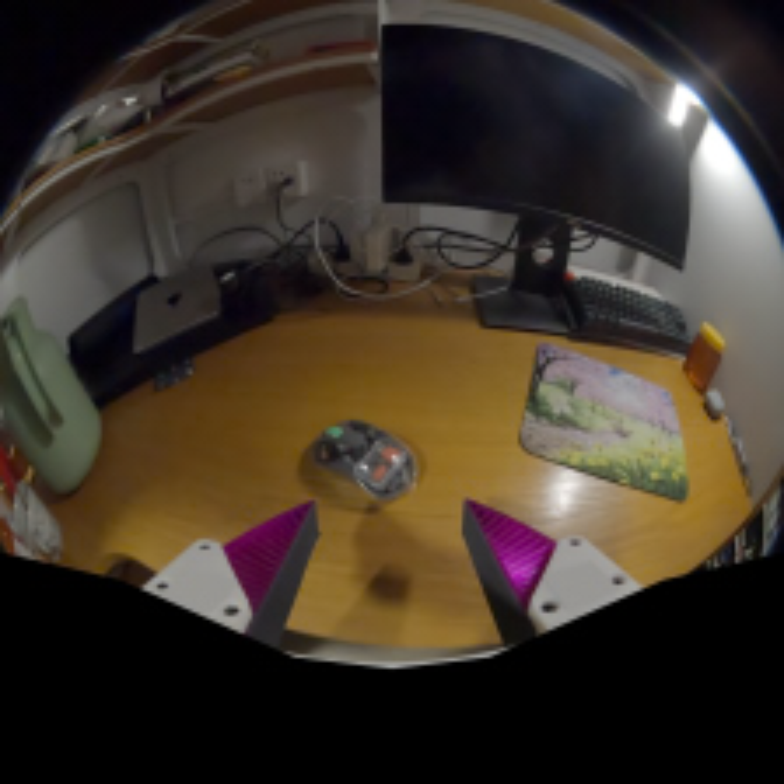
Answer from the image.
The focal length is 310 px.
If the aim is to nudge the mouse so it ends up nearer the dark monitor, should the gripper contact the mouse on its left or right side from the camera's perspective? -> left
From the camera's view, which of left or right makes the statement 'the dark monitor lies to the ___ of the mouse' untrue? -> left
